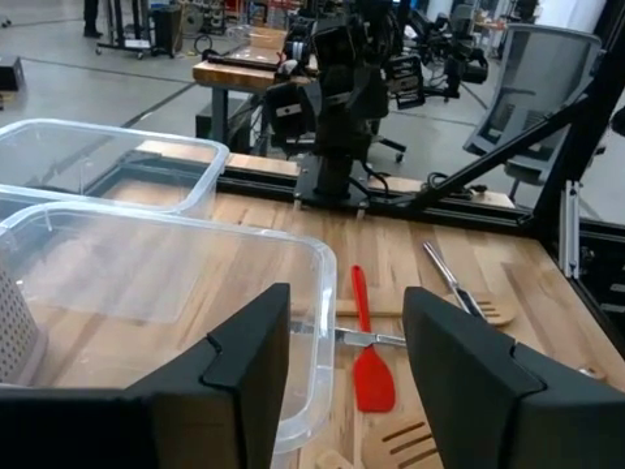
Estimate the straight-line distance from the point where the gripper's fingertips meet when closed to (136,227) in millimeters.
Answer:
303

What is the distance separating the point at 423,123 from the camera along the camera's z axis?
4.156 meters

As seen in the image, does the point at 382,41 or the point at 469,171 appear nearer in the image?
the point at 382,41

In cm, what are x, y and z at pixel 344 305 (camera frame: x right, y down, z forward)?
(3.9, 8.6, 51.3)

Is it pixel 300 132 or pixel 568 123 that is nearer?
pixel 300 132

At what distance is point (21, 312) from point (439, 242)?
56.3cm

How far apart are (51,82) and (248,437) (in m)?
4.569

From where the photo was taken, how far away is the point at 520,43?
2.259 meters

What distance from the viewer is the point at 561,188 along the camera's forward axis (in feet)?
2.262

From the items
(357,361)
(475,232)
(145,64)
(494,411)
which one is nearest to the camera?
(494,411)

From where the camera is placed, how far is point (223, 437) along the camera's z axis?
53 millimetres

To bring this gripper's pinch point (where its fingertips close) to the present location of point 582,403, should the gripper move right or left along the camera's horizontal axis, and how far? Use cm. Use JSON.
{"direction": "right", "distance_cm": 2.2}

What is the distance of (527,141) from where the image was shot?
25.71 inches

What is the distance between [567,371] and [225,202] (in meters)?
0.684

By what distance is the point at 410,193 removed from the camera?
0.777 m

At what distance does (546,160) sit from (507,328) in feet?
6.439

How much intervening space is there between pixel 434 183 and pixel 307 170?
0.229 m

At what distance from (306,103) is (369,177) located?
36.2 cm

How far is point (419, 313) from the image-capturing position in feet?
0.305

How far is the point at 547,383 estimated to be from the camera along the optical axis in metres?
0.060

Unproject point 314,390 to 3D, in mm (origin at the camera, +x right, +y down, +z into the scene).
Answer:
(1, 84, 225)

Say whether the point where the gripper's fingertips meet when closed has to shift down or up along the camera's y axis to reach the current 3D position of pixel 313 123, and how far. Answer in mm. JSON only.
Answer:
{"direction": "up", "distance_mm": 154}

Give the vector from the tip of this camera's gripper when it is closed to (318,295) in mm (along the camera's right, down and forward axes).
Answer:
(-5, 25, 200)

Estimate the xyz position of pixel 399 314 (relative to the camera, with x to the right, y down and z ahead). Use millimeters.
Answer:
(106, 98, 514)

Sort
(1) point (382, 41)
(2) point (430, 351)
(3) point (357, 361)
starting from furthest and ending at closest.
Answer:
1. (1) point (382, 41)
2. (3) point (357, 361)
3. (2) point (430, 351)

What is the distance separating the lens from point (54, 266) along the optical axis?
0.394 m

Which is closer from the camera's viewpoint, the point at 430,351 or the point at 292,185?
the point at 430,351
